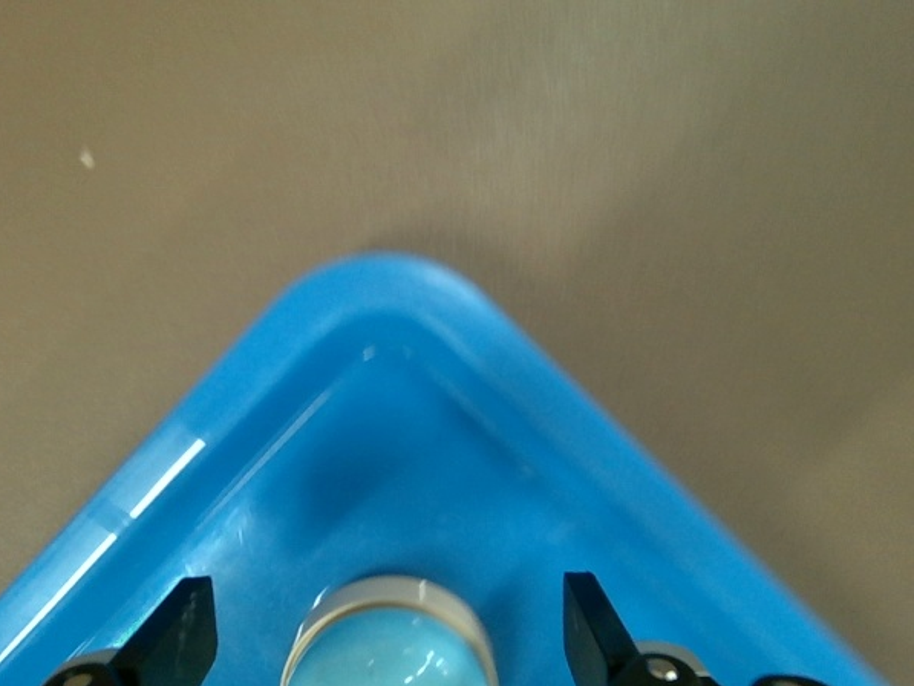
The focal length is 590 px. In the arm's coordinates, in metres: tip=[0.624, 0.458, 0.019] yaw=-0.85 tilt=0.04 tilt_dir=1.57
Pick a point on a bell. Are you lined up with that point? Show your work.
Bell: at (388, 662)
Going straight down, the gripper lands at: (393, 559)
Offset right in the picture ~ 0.000 m
Offset up in the picture ~ -0.017 m
Picture right, in the arm's axes = (cos(yaw), sin(yaw)) = (cos(-0.85), sin(-0.85)) = (0.660, -0.751)
Picture up, in the arm's axes = (-sin(yaw), cos(yaw)) = (0.751, 0.660)
Move = offset right * picture right + offset up * picture up = 0.000 * (0.660, -0.751) + (-0.017) * (0.751, 0.660) = (-0.013, -0.011) m
New position = tip + move = (0.624, 0.458) + (-0.013, -0.011) = (0.611, 0.447) m
Length of the move = sqrt((-0.013)**2 + (-0.011)**2) = 0.017 m
Lined up (within 0.02 m)? 0.017 < 0.02, so yes
